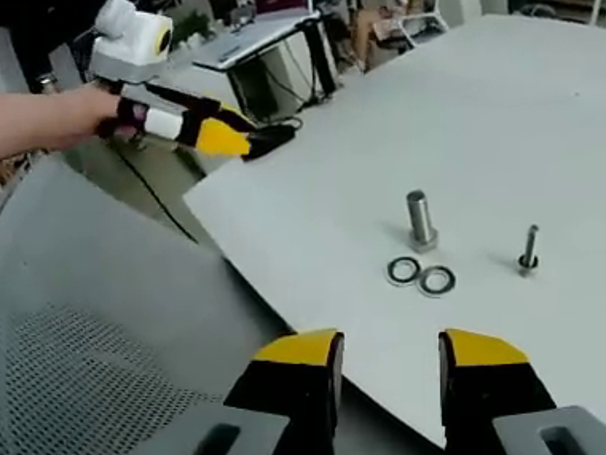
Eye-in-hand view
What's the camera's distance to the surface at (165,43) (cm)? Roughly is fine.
The range from the camera to the surface at (165,43) is 27 cm.
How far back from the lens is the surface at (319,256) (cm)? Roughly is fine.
In this image, the depth of the surface at (319,256) is roughly 39 cm.
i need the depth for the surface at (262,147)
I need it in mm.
The distance between the lens and the surface at (262,147) is 610 mm.
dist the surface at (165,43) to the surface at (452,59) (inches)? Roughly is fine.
The real-world distance between the surface at (165,43) and the surface at (452,59) is approximately 26 in.
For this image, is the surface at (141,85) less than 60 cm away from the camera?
yes
